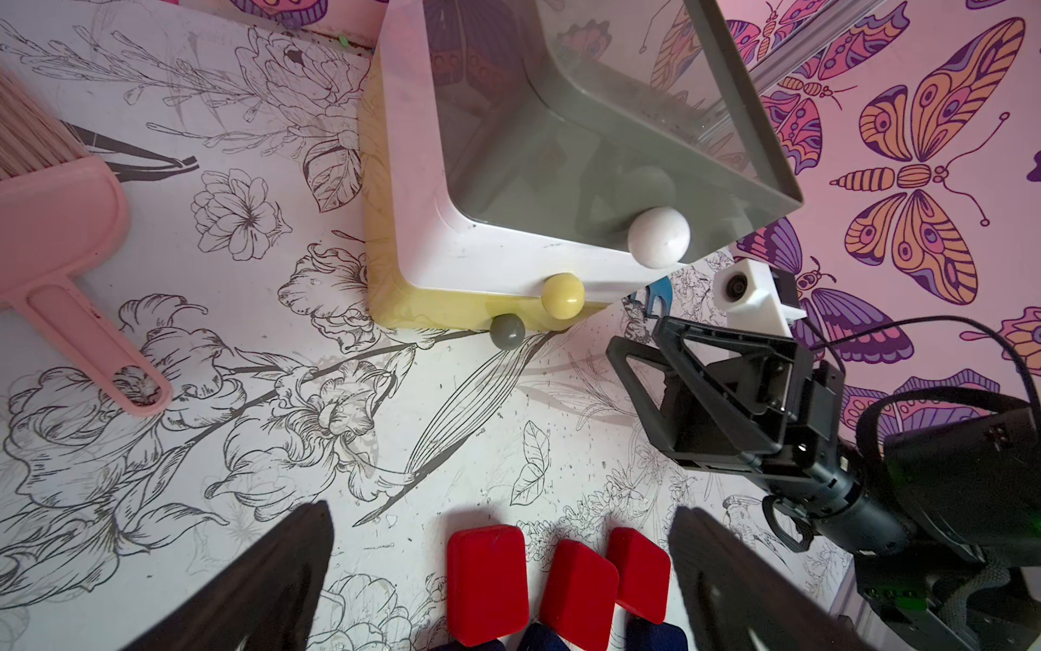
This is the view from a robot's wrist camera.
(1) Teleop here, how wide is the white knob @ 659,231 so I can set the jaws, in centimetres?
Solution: around 3.1cm
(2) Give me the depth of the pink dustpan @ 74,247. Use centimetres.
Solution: around 19.6cm
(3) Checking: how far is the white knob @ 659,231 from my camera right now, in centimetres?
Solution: around 18.9cm
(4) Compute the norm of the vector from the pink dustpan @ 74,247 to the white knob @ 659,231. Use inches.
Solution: around 12.3in
